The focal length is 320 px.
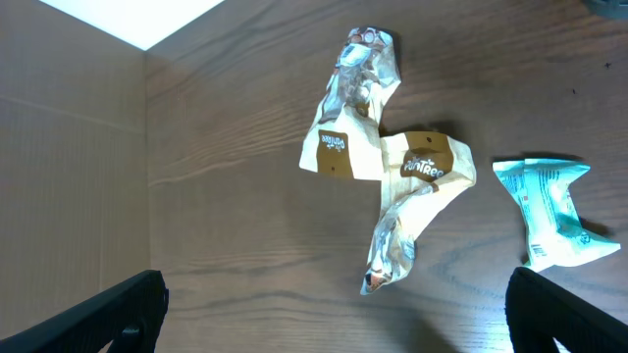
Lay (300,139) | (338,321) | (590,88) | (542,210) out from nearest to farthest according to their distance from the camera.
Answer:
(542,210), (590,88), (338,321), (300,139)

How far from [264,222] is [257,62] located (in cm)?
29.4

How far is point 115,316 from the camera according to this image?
7.4 centimetres

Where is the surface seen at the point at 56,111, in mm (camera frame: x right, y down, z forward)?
(-490, -123, 595)

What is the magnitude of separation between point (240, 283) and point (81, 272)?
0.296m

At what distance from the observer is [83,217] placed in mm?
595

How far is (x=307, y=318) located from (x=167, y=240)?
1.173ft

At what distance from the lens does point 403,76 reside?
0.447m

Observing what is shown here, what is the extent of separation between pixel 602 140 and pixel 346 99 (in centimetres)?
28.9

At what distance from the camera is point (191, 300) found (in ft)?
1.994

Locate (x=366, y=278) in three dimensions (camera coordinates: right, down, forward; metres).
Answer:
(0.066, 0.133, 0.415)

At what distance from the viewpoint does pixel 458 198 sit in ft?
1.298

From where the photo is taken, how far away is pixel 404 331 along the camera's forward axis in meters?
0.410

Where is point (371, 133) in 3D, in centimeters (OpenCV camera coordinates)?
(7.3, -5.6, 41.9)

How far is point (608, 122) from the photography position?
332 millimetres

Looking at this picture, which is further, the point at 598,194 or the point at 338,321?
the point at 338,321

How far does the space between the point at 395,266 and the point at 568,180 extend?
0.649 feet

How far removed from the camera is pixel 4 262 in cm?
49.0

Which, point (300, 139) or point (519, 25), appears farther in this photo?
point (300, 139)

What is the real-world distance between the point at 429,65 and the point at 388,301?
32.4 cm

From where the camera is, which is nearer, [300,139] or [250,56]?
[300,139]

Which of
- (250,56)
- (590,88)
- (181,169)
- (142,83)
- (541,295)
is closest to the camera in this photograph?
(541,295)

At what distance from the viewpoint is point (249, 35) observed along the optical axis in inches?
23.89
